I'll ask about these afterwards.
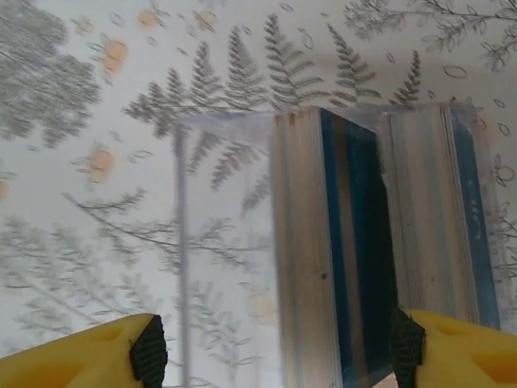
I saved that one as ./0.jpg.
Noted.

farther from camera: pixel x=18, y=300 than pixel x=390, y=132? yes
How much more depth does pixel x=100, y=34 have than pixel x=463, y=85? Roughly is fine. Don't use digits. forty millimetres
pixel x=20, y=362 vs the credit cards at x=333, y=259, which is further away the credit cards at x=333, y=259
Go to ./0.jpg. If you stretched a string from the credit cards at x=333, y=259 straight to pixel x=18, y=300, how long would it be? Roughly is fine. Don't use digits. one hundred seventy-two millimetres
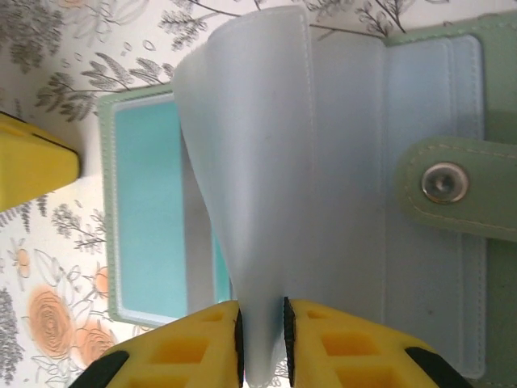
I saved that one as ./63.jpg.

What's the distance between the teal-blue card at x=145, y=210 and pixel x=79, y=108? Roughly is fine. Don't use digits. seventy-five millimetres
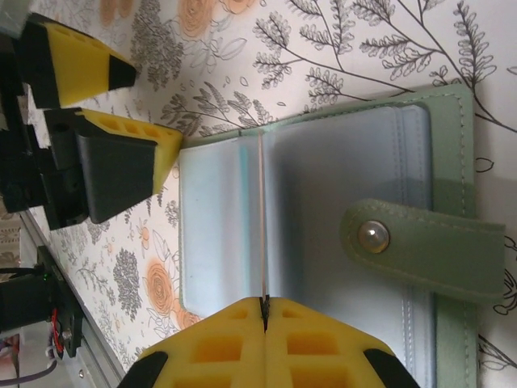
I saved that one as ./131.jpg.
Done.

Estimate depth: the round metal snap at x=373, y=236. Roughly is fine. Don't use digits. one hundred six millimetres
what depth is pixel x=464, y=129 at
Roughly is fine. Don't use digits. ninety-three millimetres
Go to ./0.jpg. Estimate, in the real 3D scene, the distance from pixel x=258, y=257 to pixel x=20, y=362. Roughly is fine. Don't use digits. one hundred twenty-five millimetres
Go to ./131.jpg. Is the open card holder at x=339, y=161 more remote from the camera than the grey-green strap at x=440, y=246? yes
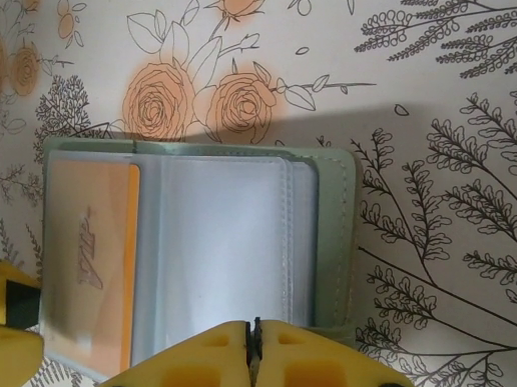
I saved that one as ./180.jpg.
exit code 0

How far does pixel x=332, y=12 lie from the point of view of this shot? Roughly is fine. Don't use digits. one hundred fifteen millimetres
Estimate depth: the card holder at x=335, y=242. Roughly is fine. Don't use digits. one hundred fifteen millimetres
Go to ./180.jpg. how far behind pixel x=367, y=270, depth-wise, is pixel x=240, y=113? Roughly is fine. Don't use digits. twenty-one millimetres
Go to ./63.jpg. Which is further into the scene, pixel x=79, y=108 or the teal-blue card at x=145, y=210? pixel x=79, y=108
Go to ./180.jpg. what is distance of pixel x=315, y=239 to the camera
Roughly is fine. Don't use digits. one hundred sixteen millimetres
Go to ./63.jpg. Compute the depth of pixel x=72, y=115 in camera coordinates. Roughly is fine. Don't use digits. one hundred sixty-three millimetres
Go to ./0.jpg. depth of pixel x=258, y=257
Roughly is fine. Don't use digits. one hundred ninety millimetres
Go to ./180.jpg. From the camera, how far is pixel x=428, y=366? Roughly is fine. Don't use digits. one hundred four millimetres
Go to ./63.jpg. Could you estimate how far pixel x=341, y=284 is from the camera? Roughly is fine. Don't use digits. one hundred five millimetres
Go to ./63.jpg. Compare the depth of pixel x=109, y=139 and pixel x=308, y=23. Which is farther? pixel x=109, y=139
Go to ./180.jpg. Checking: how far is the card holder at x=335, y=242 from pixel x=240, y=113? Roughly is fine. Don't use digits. fifty-four millimetres
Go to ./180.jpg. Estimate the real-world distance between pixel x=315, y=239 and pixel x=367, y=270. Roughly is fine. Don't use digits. seventeen millimetres
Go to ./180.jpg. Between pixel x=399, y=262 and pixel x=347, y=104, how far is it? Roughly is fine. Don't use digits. forty-seven millimetres
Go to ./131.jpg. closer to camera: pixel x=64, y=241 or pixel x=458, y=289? pixel x=458, y=289
